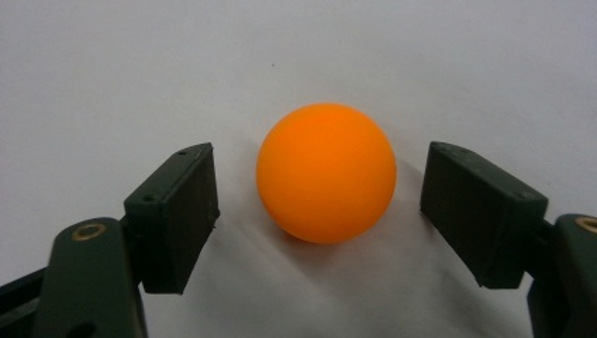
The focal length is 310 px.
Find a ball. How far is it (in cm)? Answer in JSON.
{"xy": [325, 183], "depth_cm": 7.6}
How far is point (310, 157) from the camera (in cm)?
7.7
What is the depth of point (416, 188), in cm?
10.4
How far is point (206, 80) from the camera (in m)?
0.129
